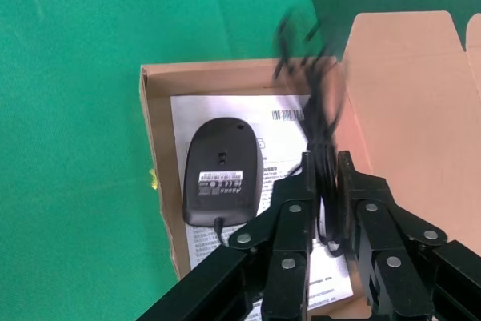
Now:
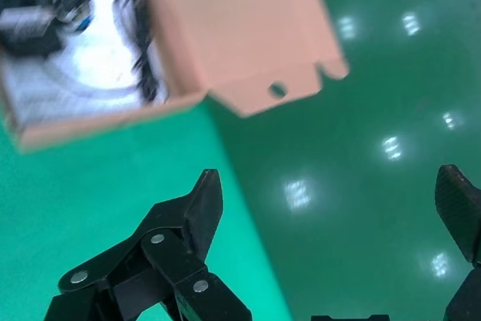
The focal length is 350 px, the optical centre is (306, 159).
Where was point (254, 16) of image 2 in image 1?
[459, 196]
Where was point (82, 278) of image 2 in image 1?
on the gripper
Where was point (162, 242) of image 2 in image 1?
on the gripper
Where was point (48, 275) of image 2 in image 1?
out of view
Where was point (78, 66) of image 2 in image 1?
hidden
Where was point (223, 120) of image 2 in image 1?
hidden
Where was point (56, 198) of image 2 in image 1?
out of view
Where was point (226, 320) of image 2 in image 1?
on the gripper
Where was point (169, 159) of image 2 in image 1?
out of view
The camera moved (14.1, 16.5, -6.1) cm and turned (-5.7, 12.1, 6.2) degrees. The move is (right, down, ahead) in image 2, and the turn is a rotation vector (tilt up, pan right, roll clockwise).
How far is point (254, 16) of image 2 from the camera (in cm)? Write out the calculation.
In image 1: (459, 196)
Lens distortion: small
Without the rotation = (459, 196) rotated by (5.7, -12.1, -6.2) degrees = (378, 148)
Parallax in y = 148 - 16 = 132 px
Pixels from centre = 148 - 159 = -11 px
Depth = (focal length · move down - pixels from centre · move ahead) / parallax = (350 · 16.5 - (-11) · (-6.1)) / 132 = (5775 - 67.1) / 132 = 5707.9 / 132 = 43.2 cm
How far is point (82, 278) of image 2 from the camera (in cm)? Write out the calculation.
In image 1: it moves with the camera, so can't triangulate
Depth ≈ 8.7 cm
